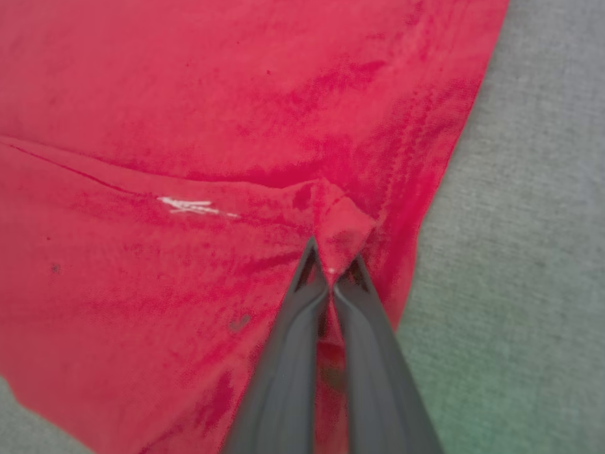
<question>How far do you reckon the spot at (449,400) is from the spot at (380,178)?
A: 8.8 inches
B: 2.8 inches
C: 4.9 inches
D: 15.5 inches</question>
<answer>B</answer>
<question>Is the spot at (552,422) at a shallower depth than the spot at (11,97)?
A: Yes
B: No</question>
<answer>A</answer>
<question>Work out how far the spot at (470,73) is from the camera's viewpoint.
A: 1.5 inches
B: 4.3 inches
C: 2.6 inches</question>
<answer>B</answer>
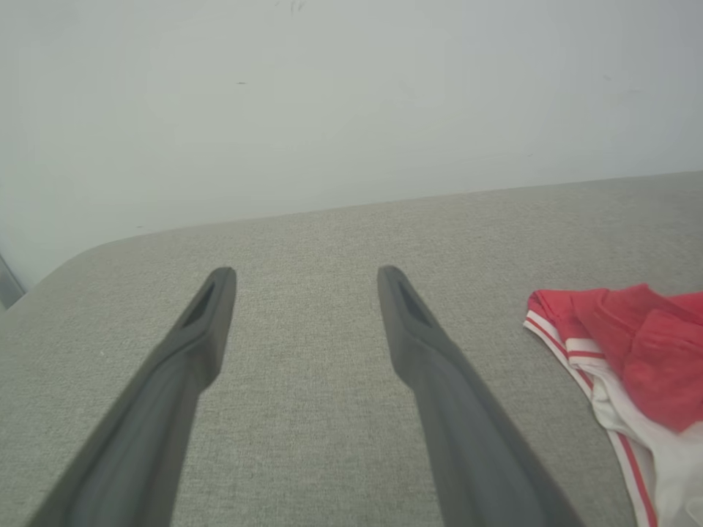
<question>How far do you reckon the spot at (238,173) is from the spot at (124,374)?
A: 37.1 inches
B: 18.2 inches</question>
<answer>B</answer>
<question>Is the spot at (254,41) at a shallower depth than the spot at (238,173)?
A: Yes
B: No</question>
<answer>A</answer>
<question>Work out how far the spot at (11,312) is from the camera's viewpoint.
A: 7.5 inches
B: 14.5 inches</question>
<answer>B</answer>
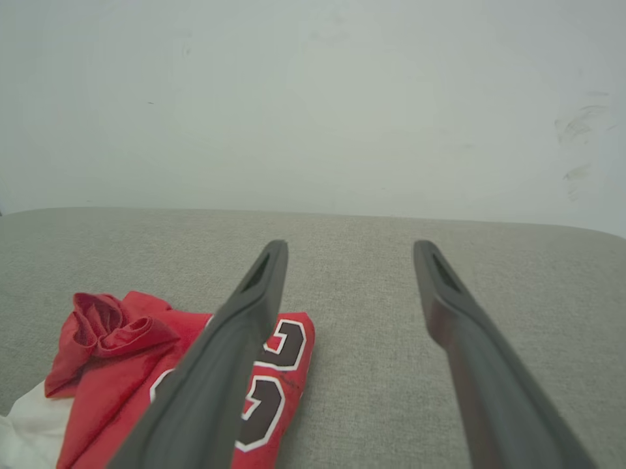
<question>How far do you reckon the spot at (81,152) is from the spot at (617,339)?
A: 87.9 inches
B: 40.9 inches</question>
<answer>B</answer>
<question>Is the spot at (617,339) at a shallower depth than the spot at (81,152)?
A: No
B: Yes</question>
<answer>B</answer>
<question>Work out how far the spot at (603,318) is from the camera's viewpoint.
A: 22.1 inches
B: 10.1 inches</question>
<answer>B</answer>
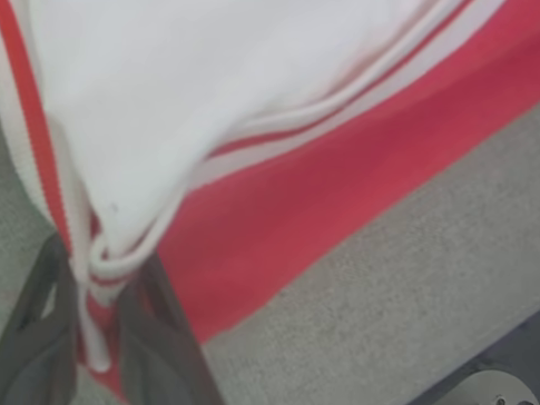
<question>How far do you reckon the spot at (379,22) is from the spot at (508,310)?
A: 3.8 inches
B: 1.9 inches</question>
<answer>A</answer>
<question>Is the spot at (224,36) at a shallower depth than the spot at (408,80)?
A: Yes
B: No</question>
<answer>A</answer>
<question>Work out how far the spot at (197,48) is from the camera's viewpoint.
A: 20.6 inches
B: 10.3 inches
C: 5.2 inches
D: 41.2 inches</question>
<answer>C</answer>
